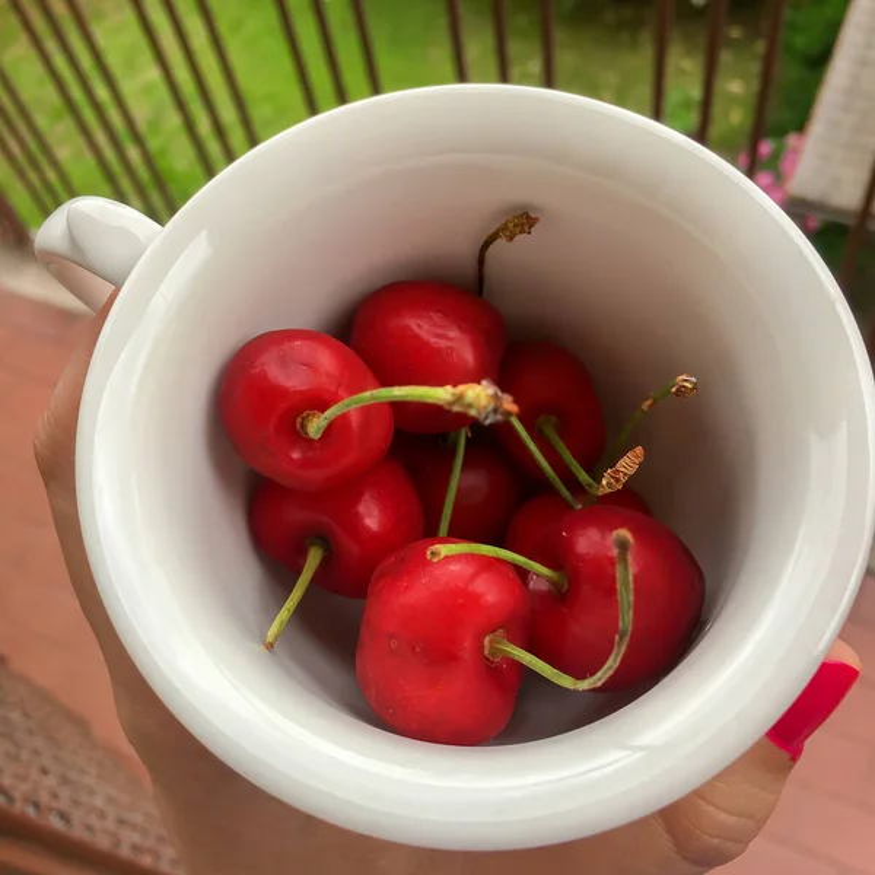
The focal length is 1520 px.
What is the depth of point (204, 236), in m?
0.186
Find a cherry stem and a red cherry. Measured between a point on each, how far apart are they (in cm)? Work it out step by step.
Cherry stem: at (444, 397), depth: about 16.8 cm
Red cherry: at (441, 645), depth: about 18.4 cm
Gap in the image plane: about 3.0 cm
Depth gap = 18.4 - 16.8 = 1.6 cm
Total distance = sqrt(gap in the image plane^2 + depth gap^2) = sqrt(3.0^2 + 1.6^2) = 3.4 cm
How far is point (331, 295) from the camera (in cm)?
20.7
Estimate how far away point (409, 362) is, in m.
0.203
